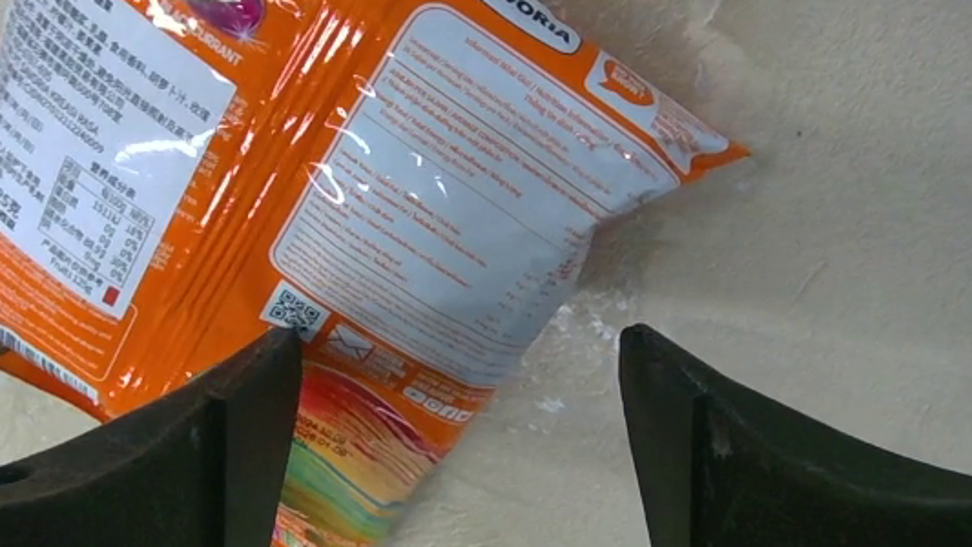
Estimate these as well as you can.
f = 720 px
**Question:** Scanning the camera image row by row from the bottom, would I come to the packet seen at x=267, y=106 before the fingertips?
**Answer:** No.

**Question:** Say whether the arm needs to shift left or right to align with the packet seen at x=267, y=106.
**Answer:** That's left.

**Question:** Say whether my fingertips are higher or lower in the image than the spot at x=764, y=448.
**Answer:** The fingertips are higher in the image.

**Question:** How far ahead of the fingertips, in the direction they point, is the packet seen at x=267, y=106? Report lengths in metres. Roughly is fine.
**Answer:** Around 0.02 metres to go.

